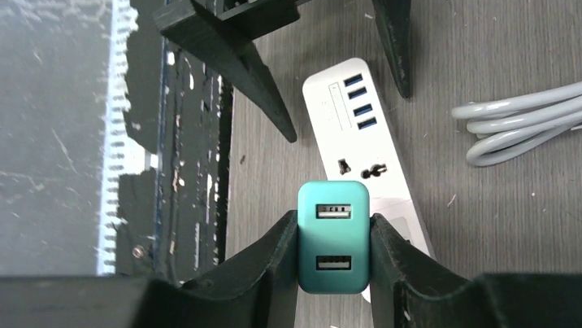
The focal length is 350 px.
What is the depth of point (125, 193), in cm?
31.8
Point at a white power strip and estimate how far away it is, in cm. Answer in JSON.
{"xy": [358, 145], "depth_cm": 23.0}
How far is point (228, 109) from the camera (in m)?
0.302
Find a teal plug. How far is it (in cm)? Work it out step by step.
Pixel: (333, 222)
Edge pixels: (333, 181), (333, 293)
Size in pixels = 293 - 181 = 112 px
True size ≈ 4.0 cm
Distance from the camera = focal length × true size / size in pixels = 350 × 4.0 / 112 = 12.5 cm
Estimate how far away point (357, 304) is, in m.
0.253
